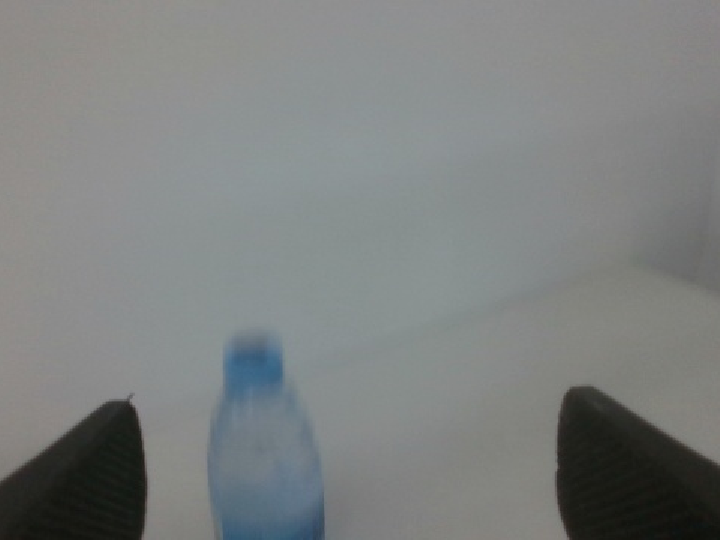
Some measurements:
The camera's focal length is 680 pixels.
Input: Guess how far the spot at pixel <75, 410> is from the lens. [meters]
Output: ~0.514 m
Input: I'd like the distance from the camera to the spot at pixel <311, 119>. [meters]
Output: ~0.515 m
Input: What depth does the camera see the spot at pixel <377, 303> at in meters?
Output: ~0.628 m
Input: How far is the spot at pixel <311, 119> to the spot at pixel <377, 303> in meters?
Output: ~0.192 m
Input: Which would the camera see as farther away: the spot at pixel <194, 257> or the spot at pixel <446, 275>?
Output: the spot at pixel <446, 275>
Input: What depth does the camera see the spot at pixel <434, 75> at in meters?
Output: ~0.559 m
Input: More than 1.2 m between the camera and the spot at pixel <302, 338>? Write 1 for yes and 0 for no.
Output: 0
